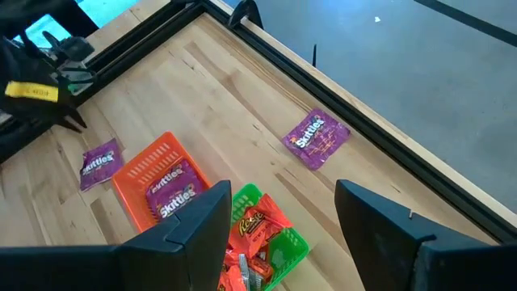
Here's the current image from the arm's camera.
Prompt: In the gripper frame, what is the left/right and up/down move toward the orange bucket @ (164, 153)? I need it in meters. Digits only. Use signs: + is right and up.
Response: [-0.172, -0.102]

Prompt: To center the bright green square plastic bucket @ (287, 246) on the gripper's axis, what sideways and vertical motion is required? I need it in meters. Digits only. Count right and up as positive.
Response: [0.019, -0.186]

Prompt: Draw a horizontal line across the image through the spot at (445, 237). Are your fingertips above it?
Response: Yes.

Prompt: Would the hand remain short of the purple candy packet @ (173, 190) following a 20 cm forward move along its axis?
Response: Yes.

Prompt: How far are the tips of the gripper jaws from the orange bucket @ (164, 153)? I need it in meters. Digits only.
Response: 0.355

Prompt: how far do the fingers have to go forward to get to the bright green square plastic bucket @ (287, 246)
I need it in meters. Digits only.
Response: 0.180

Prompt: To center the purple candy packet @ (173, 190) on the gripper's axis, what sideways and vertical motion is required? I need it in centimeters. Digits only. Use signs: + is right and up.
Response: [-15.0, -14.5]

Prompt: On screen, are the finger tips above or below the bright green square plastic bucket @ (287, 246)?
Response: Above.

